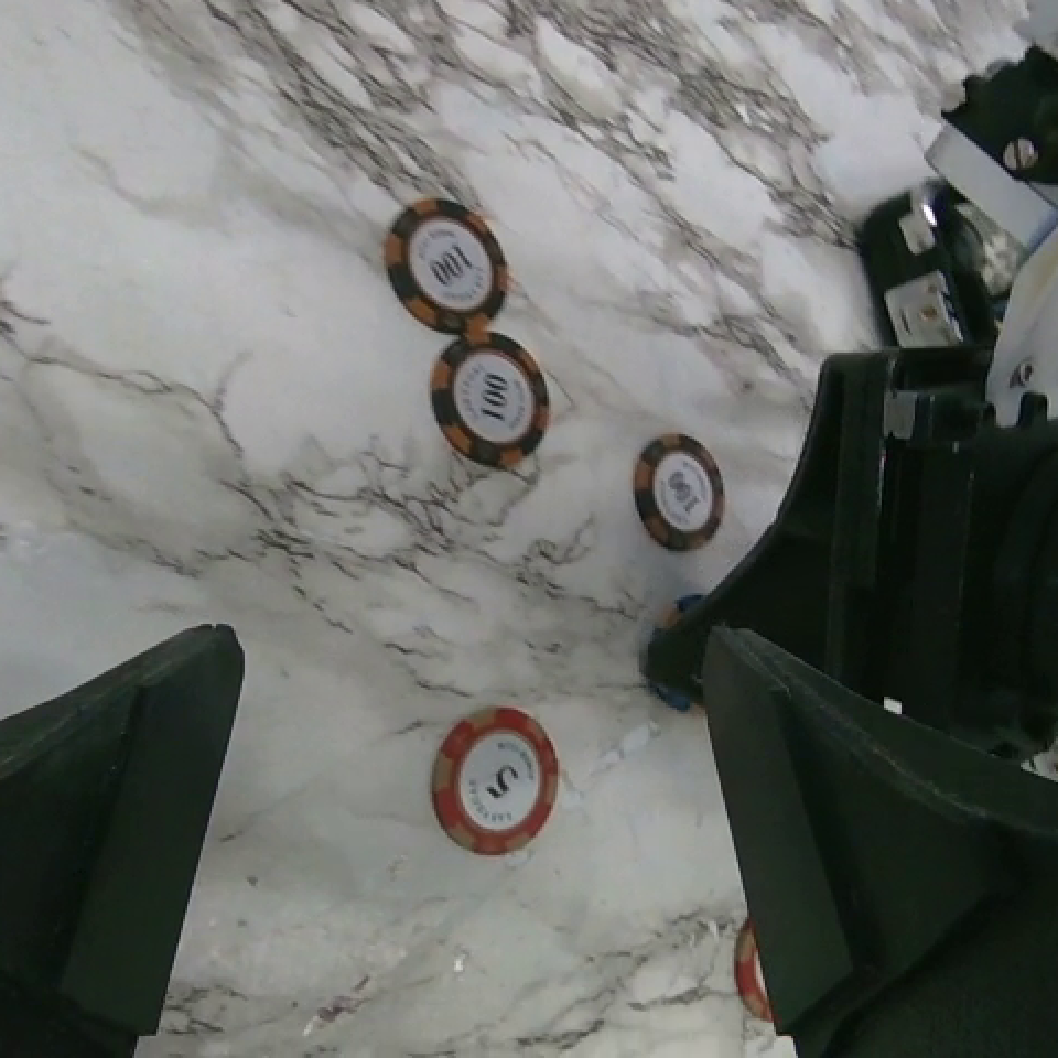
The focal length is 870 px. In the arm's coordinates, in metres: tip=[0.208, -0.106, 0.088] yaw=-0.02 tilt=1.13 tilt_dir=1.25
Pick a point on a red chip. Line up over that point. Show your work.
Red chip: pixel (497, 761)
Spot straight below the gripper: (307, 660)
Gap right in the picture ≈ 0.056 m
Gap up in the picture ≈ -0.026 m
Picture right, in the arm's axes = (cos(yaw), sin(yaw)) = (cos(-0.02), sin(-0.02)) = (1.000, -0.020)
Picture up, in the arm's axes = (-sin(yaw), cos(yaw)) = (0.020, 1.000)
Move = gap right · picture right + gap up · picture up = 0.056 · (1.000, -0.020) + (-0.026) · (0.020, 1.000) = (0.055, -0.027) m
Goal = tip + move = (0.208, -0.106) + (0.055, -0.027) = (0.263, -0.133) m
Distance to move = √(0.055² + (-0.027)²) = 0.061 m
Lined up to begin with (within 0.02 m)? 0.061 ≥ 0.02, so no
